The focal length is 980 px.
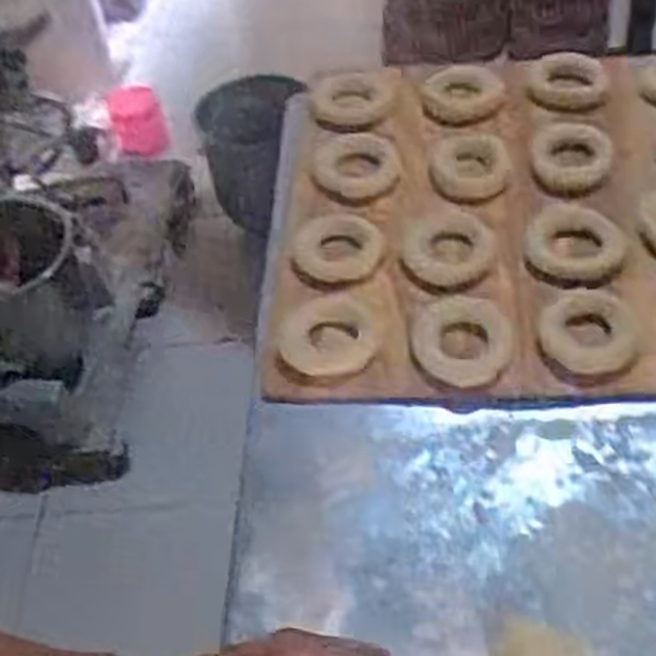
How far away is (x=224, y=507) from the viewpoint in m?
1.971

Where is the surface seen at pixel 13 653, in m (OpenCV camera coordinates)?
(-0.143, 0.150, 0.456)

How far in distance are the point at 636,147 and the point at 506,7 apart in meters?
1.091

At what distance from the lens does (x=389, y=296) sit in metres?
0.780

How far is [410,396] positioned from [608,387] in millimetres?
144

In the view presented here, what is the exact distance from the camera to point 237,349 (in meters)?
2.114

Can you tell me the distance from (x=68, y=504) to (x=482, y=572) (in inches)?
58.73

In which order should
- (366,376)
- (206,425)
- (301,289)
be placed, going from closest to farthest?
(366,376) → (301,289) → (206,425)

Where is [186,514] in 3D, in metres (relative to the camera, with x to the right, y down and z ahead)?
(-0.277, 0.373, 1.968)

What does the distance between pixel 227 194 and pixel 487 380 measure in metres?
1.759

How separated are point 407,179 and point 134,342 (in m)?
1.341

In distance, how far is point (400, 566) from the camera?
61.9 centimetres

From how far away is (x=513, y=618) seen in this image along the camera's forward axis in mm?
579

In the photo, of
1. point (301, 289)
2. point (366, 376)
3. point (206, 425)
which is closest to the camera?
point (366, 376)

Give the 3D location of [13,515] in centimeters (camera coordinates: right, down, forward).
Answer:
(-60.0, 36.6, 194.6)

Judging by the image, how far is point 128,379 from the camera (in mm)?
2091

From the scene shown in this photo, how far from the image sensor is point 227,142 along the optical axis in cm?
239.9

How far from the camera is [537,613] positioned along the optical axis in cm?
57.9

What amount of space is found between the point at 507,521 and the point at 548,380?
0.395 feet

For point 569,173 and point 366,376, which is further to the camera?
point 569,173

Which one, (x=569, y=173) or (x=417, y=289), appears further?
(x=569, y=173)

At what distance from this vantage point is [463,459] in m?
0.667
